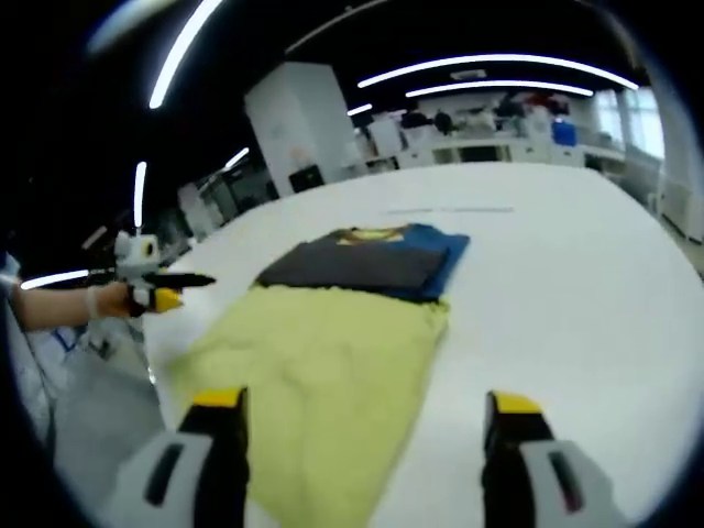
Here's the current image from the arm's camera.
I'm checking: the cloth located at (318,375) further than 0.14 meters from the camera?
yes

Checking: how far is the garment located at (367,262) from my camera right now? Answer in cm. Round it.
33 centimeters

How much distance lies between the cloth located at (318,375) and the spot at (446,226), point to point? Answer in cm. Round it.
32 centimeters

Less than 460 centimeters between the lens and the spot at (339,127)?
yes

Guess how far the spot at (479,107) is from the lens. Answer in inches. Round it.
159 inches

